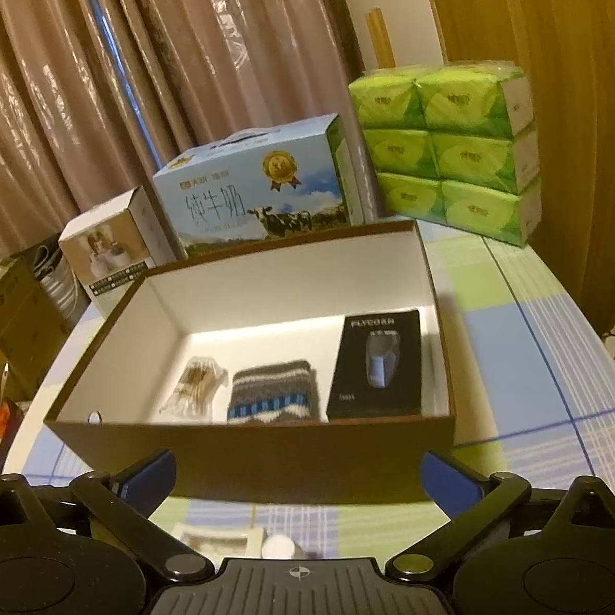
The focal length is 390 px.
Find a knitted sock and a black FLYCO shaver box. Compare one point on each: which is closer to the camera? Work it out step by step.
Knitted sock: at (278, 392), depth ≈ 37.7 cm
Black FLYCO shaver box: at (376, 380), depth ≈ 32.8 cm
Compare the depths: 32.8 < 37.7
Closer to the camera: black FLYCO shaver box
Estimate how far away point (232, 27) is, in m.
0.903
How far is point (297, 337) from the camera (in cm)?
46.7
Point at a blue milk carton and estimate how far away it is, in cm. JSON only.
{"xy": [287, 179], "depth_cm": 47.8}
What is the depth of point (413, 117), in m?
0.455
